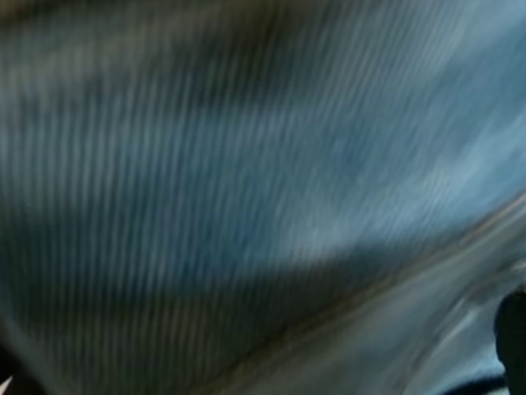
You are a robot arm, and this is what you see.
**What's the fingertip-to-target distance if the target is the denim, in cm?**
4.3

